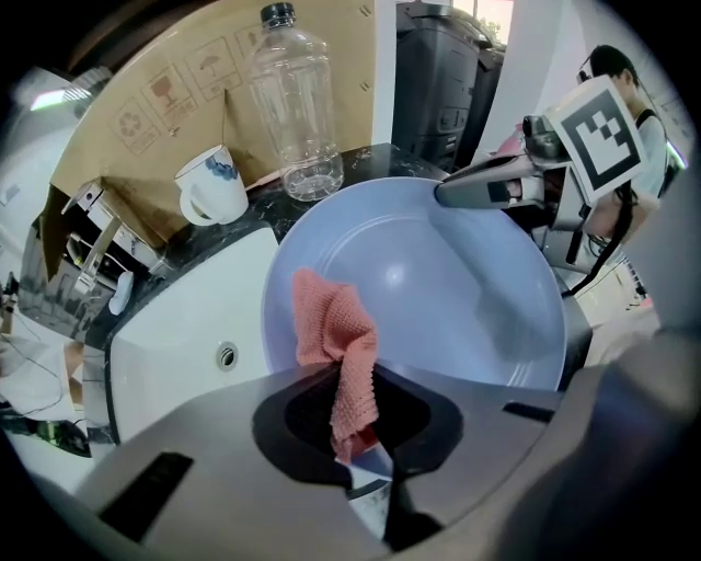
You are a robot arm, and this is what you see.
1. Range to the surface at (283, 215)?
0.200 metres
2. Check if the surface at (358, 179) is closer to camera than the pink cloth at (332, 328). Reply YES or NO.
NO
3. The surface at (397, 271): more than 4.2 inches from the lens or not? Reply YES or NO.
YES
